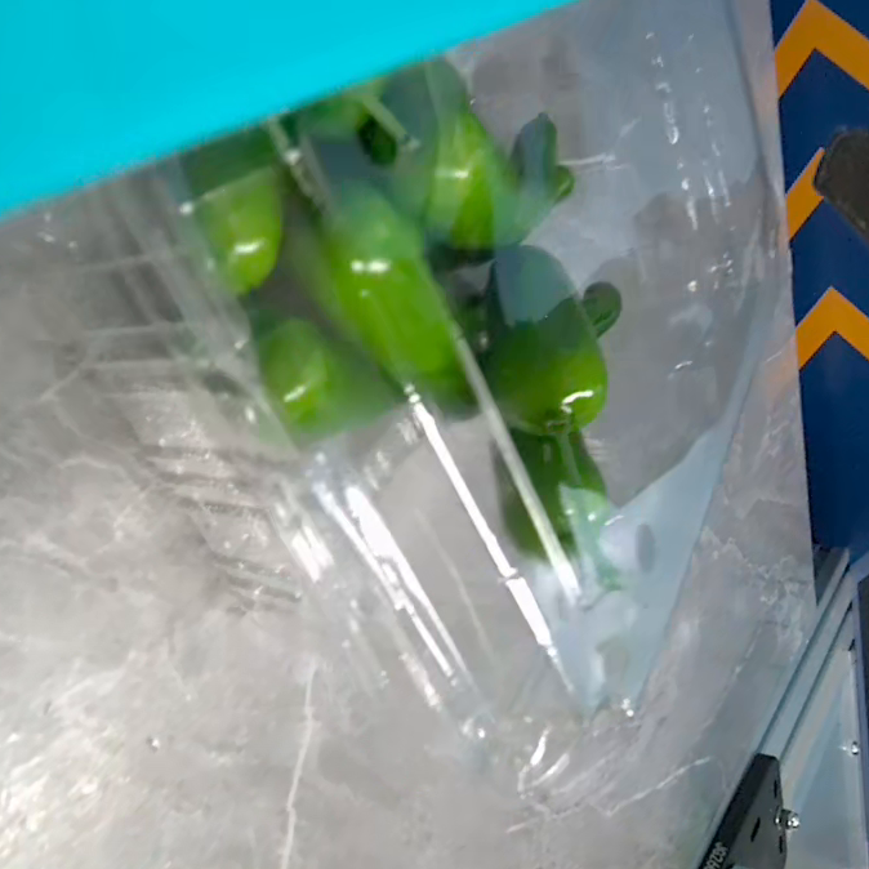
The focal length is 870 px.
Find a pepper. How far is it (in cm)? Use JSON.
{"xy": [547, 374], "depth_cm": 17.6}
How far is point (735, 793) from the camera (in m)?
0.446
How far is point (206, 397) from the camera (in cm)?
17.7
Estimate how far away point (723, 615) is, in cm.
42.4
